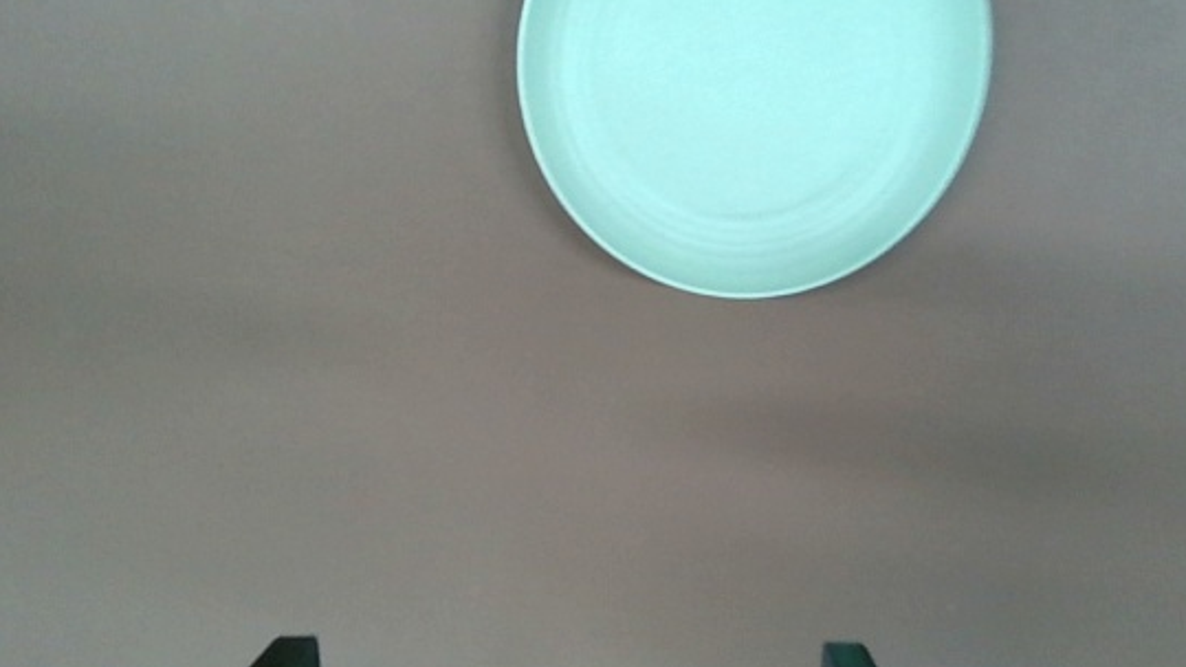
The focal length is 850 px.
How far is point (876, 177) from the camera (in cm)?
44.0
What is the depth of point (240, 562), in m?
0.538
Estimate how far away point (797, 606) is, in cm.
53.7
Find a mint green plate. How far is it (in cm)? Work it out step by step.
Pixel: (753, 45)
Edges: (518, 58), (989, 58)
Apparent span = 989 - 518 = 471 px
Real span ≈ 22.7 cm
Depth = focal length * real span / apparent span = 850 * 22.7 / 471 = 41.0 cm
